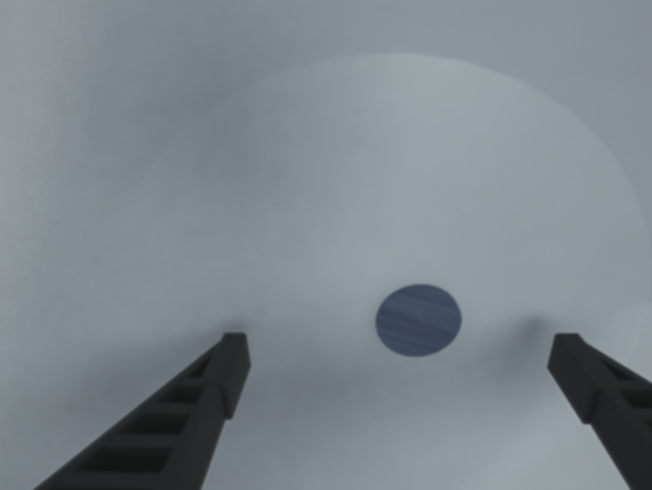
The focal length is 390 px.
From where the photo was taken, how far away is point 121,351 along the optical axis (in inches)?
4.69

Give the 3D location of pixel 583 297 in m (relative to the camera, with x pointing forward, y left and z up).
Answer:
(0.105, -0.071, -0.014)

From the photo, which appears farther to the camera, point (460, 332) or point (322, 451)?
point (322, 451)

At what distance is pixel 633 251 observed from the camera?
9.9cm

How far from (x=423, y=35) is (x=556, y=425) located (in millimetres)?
126

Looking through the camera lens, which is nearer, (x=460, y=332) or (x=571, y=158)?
(x=571, y=158)

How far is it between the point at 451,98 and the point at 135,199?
7.9 centimetres

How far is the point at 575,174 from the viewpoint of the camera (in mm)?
91

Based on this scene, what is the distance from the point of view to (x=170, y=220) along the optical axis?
0.329 ft

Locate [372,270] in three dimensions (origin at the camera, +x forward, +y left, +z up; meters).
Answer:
(0.104, -0.012, -0.007)

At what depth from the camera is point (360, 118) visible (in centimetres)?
8.8

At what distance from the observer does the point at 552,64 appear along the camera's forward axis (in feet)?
0.26

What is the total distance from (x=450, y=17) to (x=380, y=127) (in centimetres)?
2.5

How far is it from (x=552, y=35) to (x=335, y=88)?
45 mm

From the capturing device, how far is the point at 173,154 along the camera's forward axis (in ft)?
0.30

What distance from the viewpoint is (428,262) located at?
0.336ft
